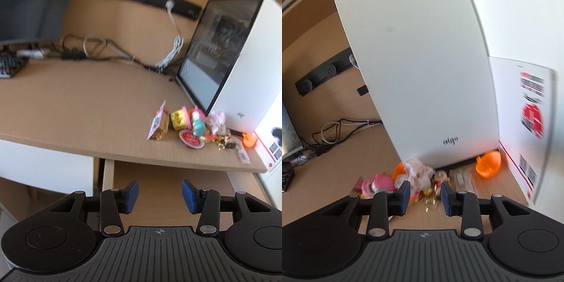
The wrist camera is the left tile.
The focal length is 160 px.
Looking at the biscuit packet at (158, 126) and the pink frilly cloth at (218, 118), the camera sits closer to the biscuit packet.
